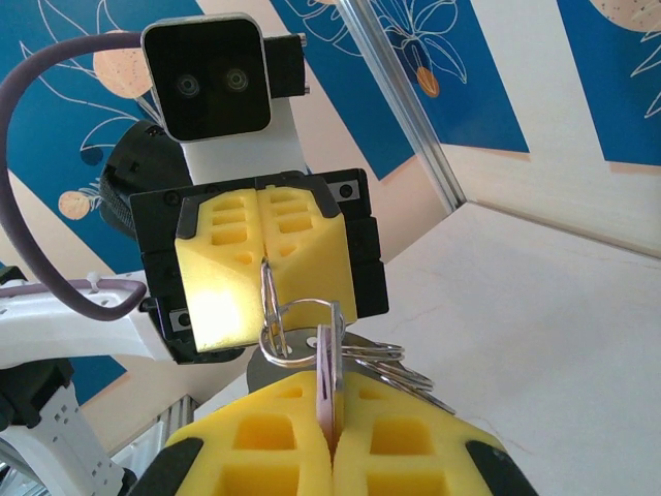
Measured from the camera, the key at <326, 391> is 7 cm away.
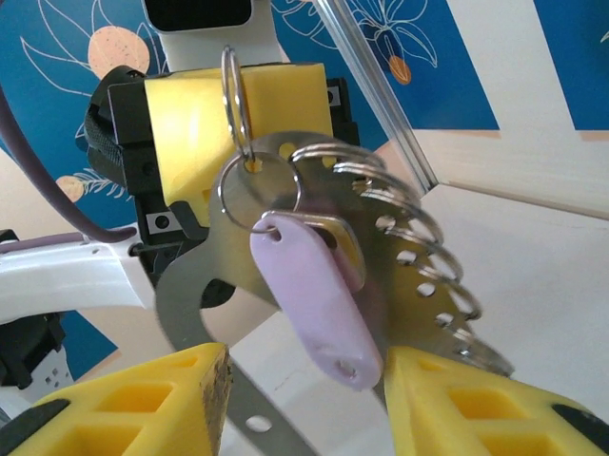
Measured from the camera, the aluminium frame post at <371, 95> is 80 cm away.
